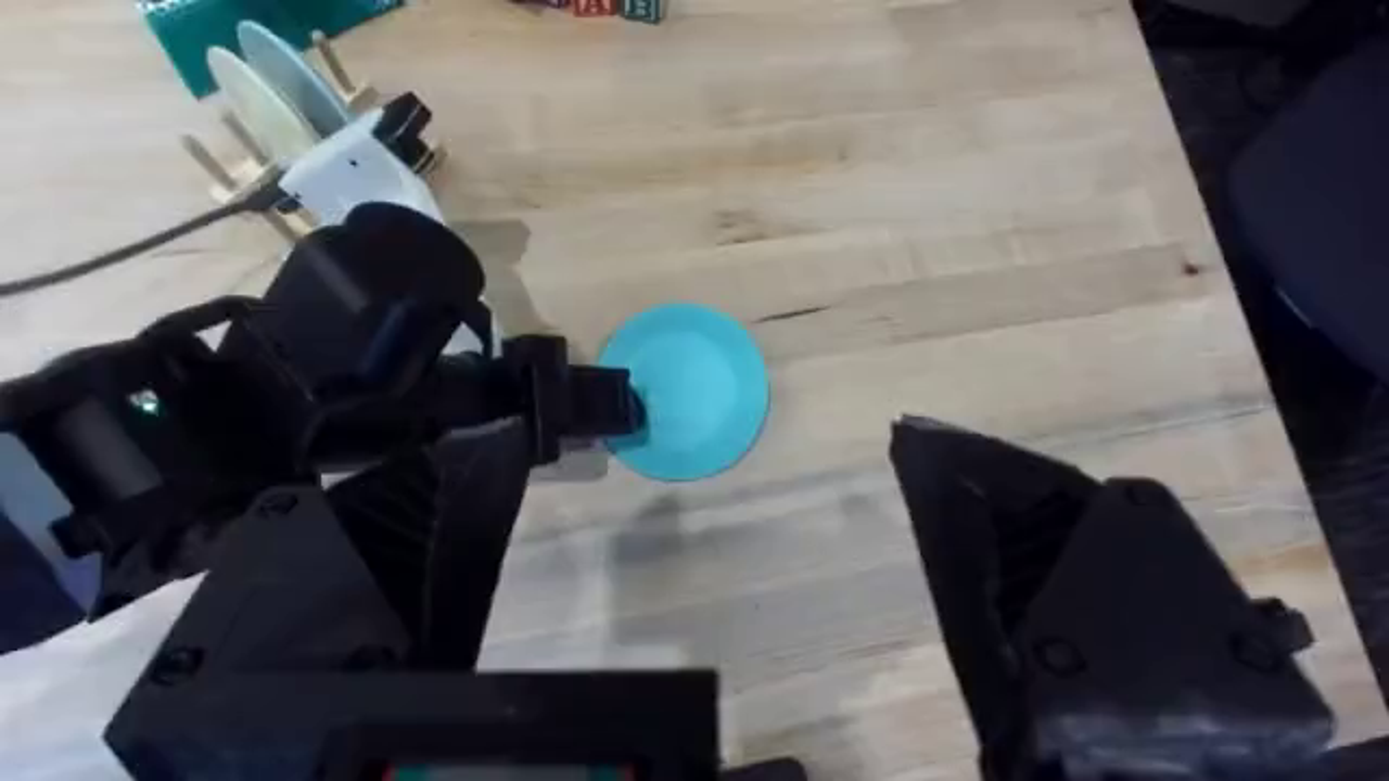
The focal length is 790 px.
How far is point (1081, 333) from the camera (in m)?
0.574
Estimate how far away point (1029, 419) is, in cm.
55.2
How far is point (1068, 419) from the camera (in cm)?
55.5
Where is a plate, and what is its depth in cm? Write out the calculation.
Position in the image: (686, 350)
Endpoints: (677, 303), (695, 478)
Apparent size = √((695 − 677)² + (478 − 303)²) = 176 px
True size ≈ 11.9 cm
Depth = focal length × true size ÷ apparent size = 790 × 11.9 ÷ 176 = 53.4 cm
